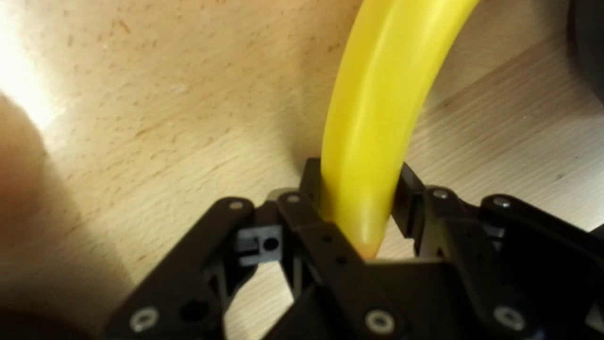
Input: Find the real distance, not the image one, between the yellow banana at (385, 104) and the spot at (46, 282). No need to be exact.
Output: Approx. 0.18 m
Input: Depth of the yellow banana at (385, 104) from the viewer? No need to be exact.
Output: Approx. 0.13 m
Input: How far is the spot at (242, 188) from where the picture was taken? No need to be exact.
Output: Approx. 0.17 m
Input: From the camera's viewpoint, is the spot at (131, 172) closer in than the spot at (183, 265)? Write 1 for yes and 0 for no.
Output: 0
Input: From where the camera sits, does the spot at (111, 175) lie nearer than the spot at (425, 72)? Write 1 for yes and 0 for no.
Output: 0
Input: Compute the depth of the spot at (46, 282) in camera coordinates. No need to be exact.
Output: Approx. 0.17 m
